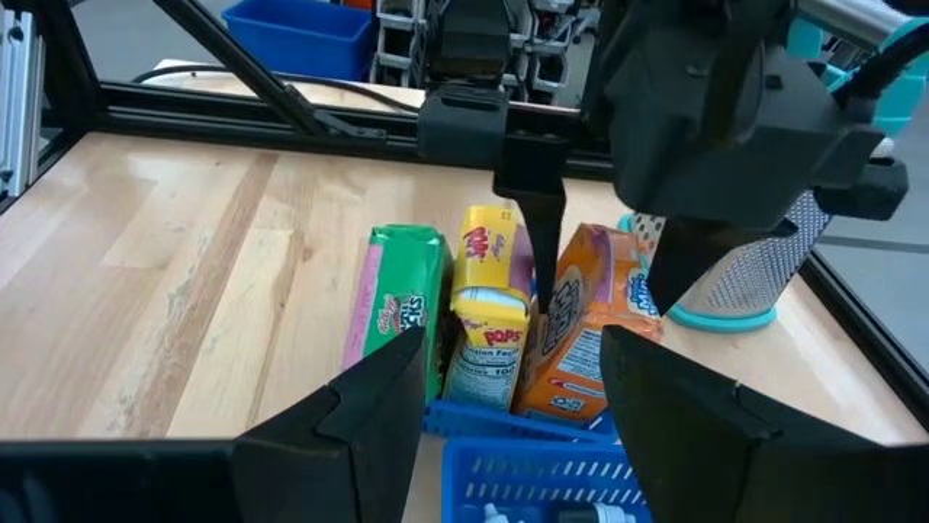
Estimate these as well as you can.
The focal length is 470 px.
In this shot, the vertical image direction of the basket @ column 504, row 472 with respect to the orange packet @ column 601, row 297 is down.
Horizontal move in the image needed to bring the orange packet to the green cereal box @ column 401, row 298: left.
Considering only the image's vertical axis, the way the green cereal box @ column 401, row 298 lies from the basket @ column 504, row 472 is up.
